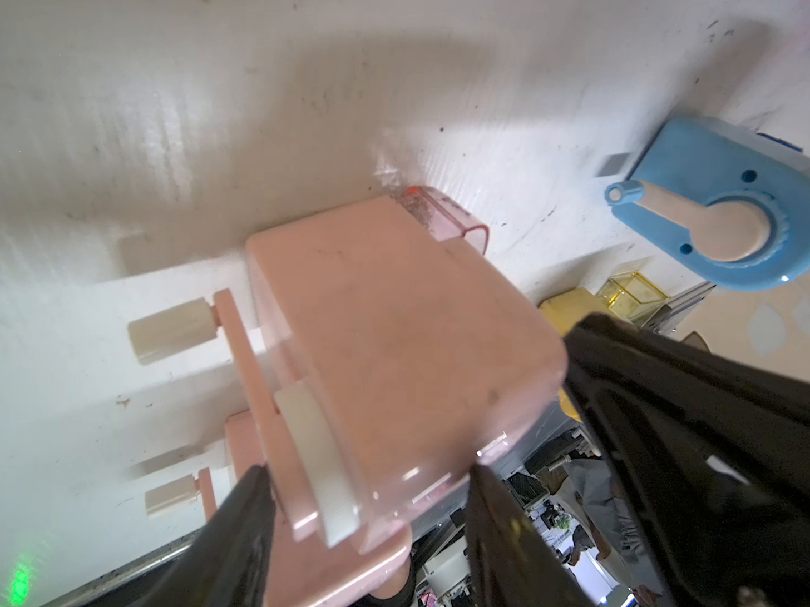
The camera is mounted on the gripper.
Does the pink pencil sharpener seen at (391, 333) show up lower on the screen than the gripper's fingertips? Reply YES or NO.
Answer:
NO
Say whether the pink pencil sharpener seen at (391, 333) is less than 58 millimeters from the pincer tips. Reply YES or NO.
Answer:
YES
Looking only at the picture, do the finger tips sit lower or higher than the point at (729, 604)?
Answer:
higher
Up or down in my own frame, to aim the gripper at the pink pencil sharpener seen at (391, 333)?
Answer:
up
